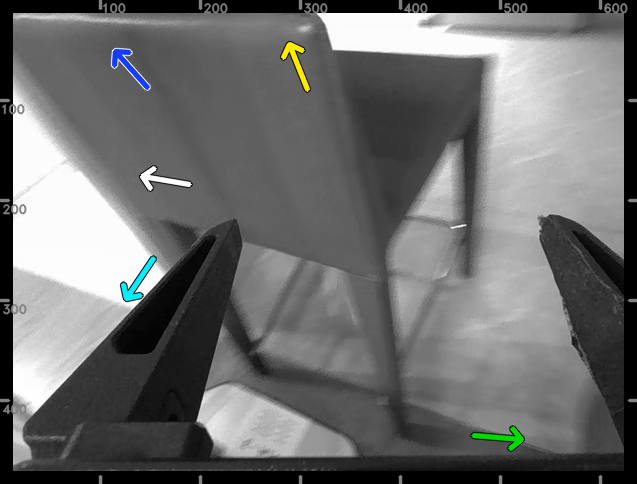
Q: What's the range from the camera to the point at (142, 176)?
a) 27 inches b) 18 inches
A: b
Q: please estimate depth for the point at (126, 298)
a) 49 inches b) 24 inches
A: a
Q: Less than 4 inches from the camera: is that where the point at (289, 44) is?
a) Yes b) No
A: b
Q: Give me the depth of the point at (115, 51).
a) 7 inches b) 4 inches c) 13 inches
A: c
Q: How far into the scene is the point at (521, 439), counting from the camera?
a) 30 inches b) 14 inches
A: a
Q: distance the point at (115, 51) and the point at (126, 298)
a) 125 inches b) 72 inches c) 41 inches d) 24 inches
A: c
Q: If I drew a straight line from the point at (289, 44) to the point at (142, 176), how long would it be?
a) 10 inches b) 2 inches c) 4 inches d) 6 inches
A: a
